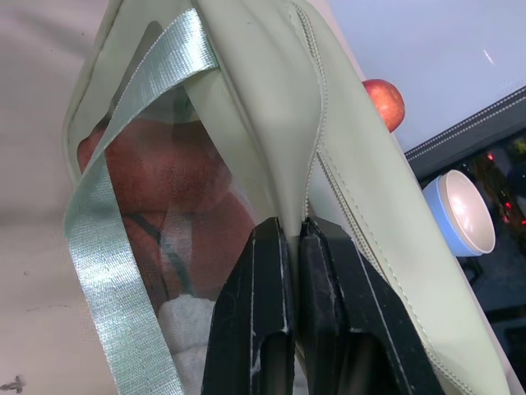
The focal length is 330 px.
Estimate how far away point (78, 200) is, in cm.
15.2
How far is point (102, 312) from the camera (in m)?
0.148
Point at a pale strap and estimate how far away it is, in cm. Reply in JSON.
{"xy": [137, 354], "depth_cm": 14.2}
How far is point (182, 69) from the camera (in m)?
0.099
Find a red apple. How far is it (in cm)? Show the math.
Pixel: (388, 100)
Endpoints: (376, 79), (400, 122)
Span in pixels = √((400 - 376)² + (122 - 79)²) = 49 px
True span ≈ 7.2 cm
Depth = focal length × true span / span in pixels = 330 × 7.2 / 49 = 48.5 cm
